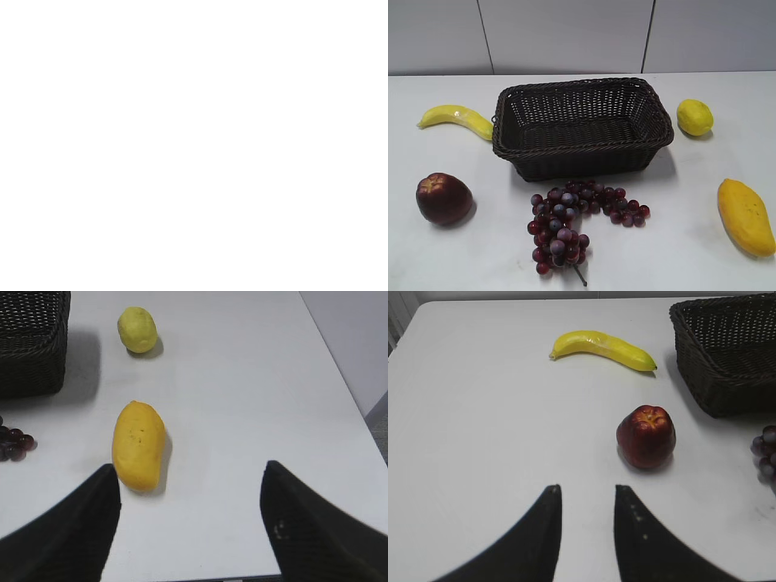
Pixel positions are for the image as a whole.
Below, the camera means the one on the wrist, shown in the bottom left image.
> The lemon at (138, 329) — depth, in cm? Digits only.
43.2
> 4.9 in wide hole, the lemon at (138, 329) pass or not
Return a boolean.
true
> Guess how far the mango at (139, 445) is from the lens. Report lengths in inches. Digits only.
12.2
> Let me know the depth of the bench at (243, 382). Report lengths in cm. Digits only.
43.2
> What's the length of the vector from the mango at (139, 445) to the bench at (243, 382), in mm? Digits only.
196
